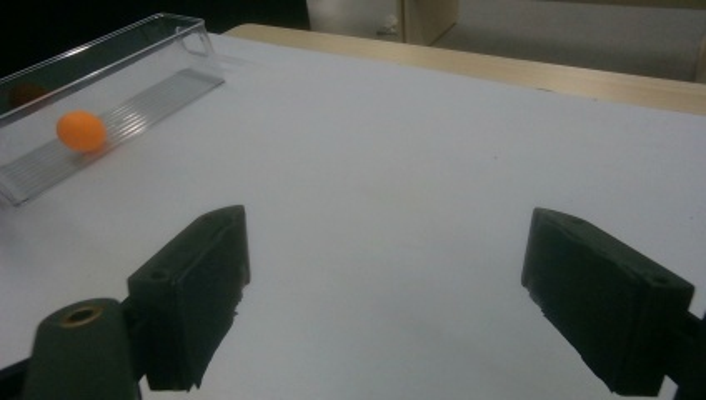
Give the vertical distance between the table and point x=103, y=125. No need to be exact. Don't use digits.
Twenty-seven millimetres.

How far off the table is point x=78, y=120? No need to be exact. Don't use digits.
Forty-four millimetres.

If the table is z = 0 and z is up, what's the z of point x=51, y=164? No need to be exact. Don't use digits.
Twenty millimetres.

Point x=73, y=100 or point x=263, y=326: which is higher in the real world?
Point x=73, y=100.

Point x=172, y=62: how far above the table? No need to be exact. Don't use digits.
Fifty-two millimetres.

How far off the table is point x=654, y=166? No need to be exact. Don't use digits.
Zero millimetres.

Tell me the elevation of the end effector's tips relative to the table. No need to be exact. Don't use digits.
One hundred seven millimetres.

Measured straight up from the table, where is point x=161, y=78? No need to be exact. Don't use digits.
Forty-two millimetres.

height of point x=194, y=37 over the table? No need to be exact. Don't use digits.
Sixty-six millimetres.

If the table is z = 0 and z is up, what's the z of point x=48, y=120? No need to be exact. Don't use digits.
Fifty-six millimetres.

